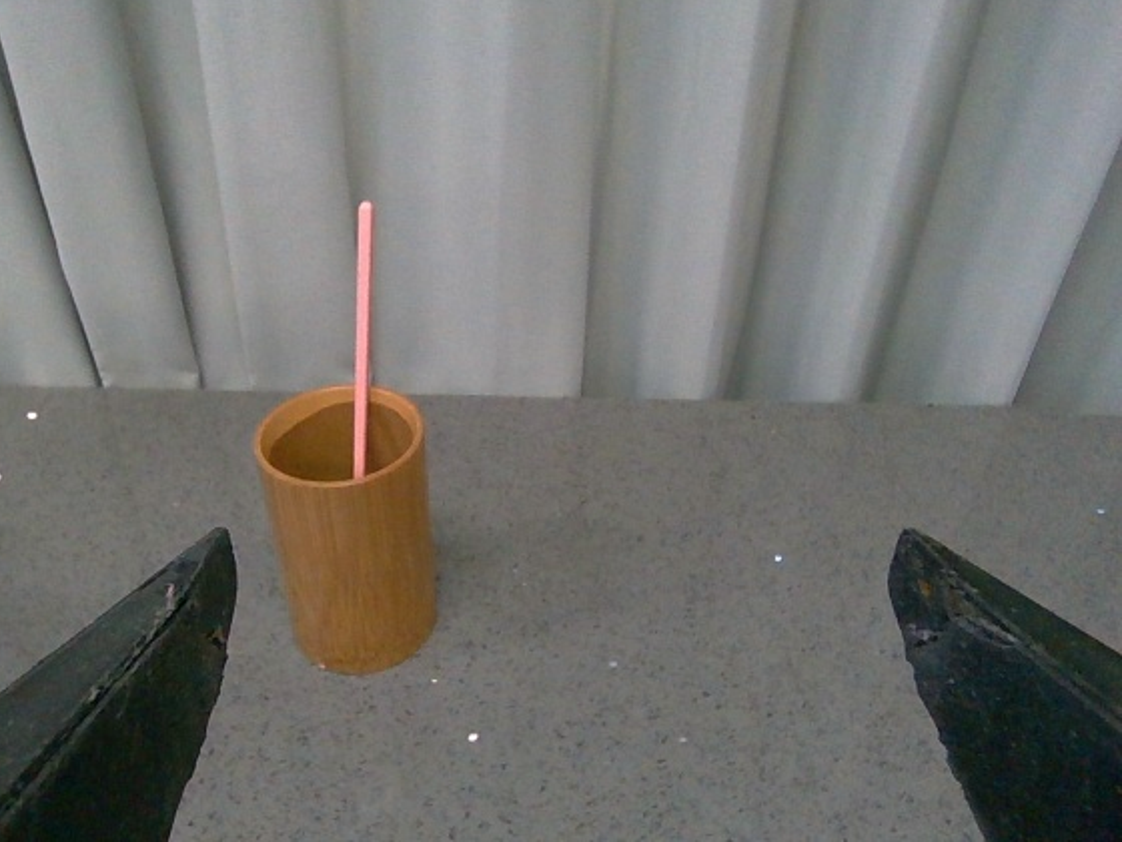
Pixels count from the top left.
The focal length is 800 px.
the cup width (real)	7.5 centimeters
